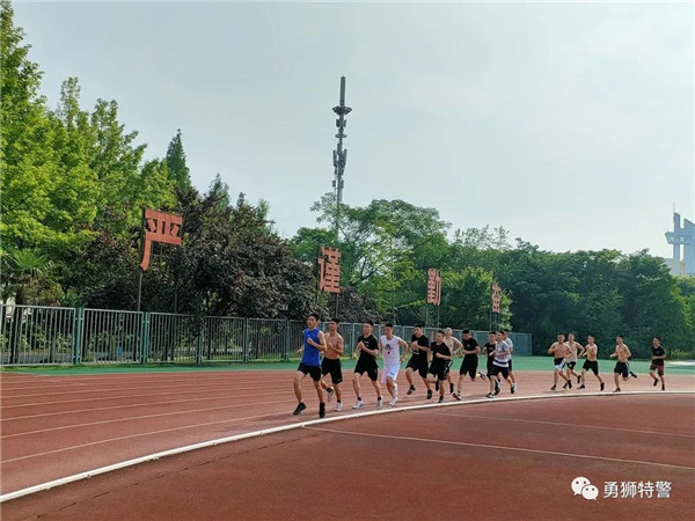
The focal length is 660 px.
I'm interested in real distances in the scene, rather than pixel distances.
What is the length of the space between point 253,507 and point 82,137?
108 ft

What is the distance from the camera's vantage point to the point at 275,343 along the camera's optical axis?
32438mm

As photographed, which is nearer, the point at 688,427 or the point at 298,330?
the point at 688,427

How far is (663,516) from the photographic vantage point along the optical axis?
19.7 ft

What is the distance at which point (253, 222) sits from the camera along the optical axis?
136 ft

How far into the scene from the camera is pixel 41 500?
591 centimetres

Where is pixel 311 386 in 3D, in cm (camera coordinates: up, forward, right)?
(-349, 1841, -101)

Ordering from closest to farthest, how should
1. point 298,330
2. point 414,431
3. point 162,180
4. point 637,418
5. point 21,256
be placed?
point 414,431 < point 637,418 < point 21,256 < point 298,330 < point 162,180

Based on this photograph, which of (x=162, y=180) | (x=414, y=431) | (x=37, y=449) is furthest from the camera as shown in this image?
(x=162, y=180)

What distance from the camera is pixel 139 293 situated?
25.6 meters

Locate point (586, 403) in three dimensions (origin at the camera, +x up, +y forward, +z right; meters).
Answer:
(-3.68, 17.05, 6.16)

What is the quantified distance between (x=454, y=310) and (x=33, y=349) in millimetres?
42281

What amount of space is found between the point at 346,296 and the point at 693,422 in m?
33.2

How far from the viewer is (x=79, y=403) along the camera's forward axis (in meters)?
12.8

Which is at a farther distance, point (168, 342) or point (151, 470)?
point (168, 342)

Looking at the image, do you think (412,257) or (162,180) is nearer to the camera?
(162,180)

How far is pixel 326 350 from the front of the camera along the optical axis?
1224cm

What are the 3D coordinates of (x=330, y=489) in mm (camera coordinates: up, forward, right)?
(-2299, 6652, -169)

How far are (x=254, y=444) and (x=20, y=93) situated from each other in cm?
2190

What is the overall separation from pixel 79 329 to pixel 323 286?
13.9 metres

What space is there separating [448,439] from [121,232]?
31208mm

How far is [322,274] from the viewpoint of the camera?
3459 cm

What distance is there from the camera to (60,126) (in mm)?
32656
